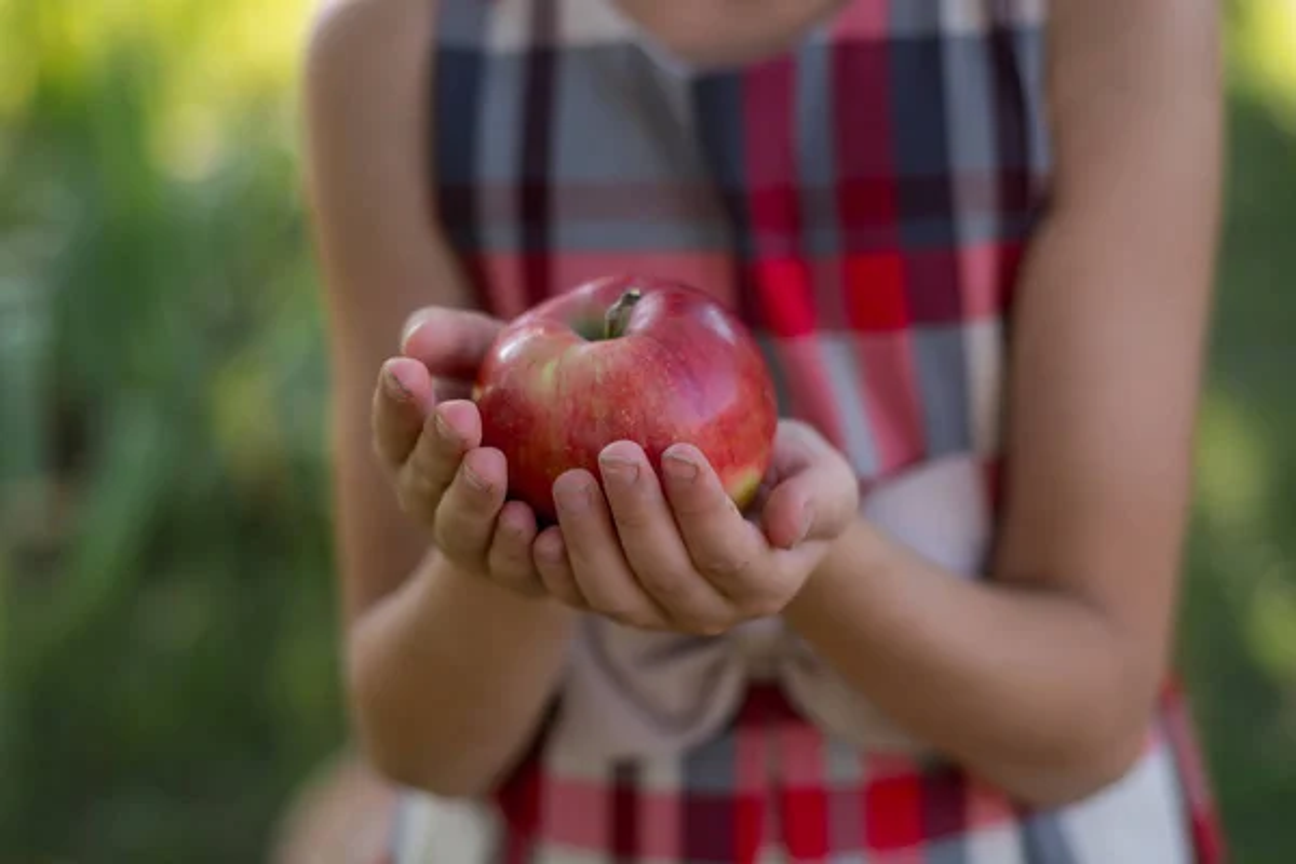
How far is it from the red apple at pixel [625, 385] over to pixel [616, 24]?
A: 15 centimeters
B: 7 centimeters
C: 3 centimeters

A

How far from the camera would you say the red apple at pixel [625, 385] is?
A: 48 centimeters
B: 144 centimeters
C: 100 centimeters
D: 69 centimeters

D

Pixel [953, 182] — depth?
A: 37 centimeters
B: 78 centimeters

B

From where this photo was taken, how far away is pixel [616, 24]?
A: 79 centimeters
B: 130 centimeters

A

